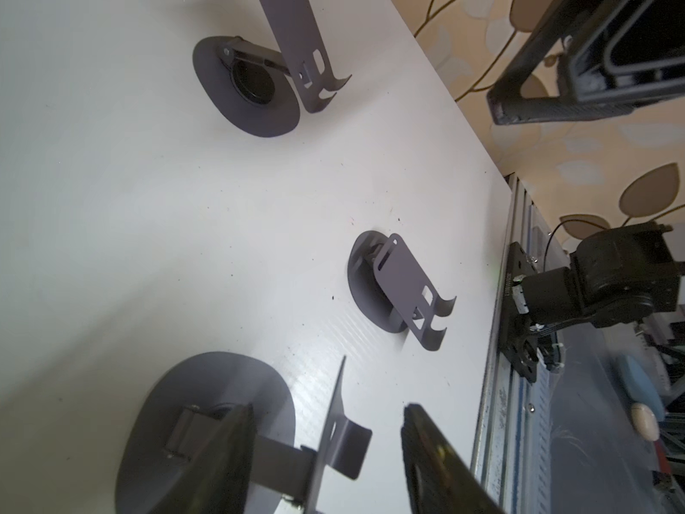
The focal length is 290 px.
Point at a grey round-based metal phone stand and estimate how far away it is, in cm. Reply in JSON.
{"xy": [394, 293], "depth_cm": 23.0}
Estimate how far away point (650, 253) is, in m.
0.295
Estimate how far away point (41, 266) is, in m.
0.126
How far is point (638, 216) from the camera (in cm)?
54.3
